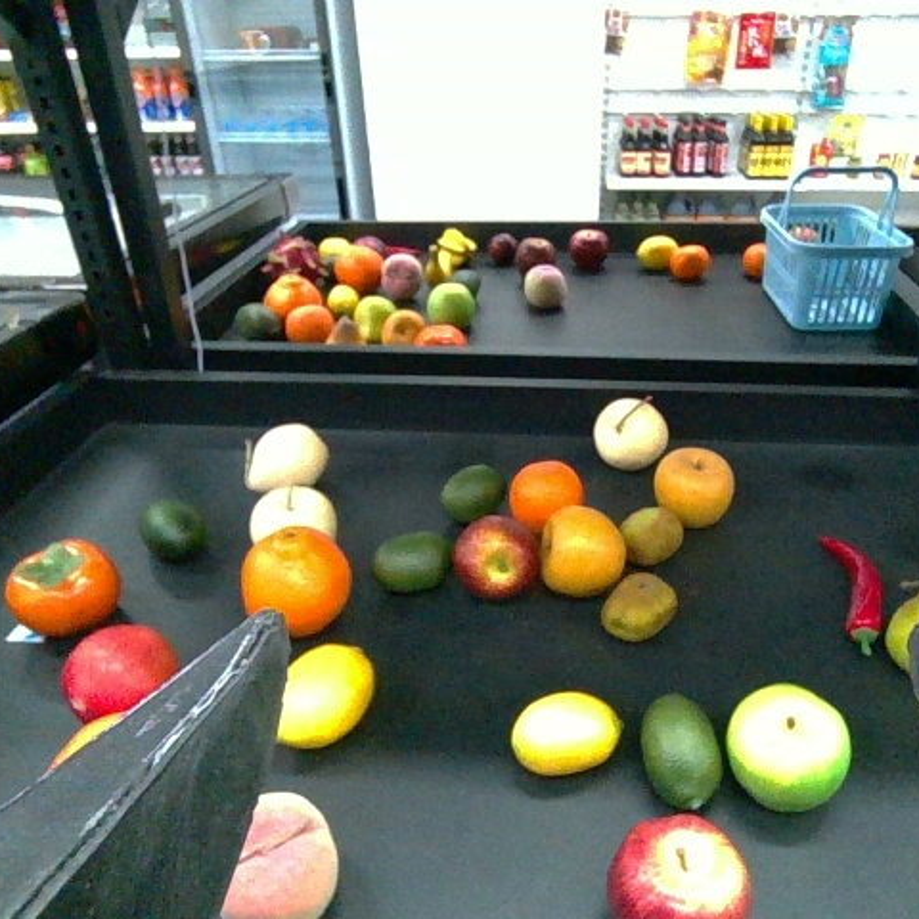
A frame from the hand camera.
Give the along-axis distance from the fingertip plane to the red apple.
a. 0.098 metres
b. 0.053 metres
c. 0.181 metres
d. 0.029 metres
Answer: c
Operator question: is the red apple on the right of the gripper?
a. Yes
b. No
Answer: a
